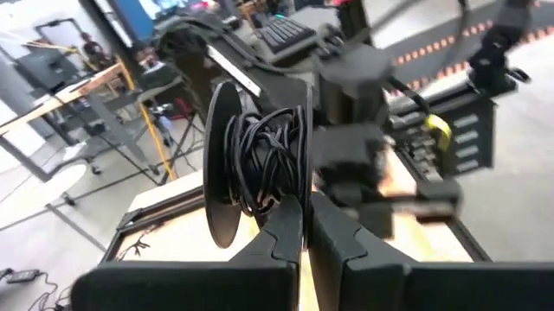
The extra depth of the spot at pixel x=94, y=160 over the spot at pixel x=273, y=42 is 2823 millimetres.
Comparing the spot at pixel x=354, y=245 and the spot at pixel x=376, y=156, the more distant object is the spot at pixel x=376, y=156.
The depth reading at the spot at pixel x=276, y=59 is 939 millimetres.
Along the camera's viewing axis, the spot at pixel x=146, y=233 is 722 millimetres out.
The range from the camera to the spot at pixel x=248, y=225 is 609 millimetres.
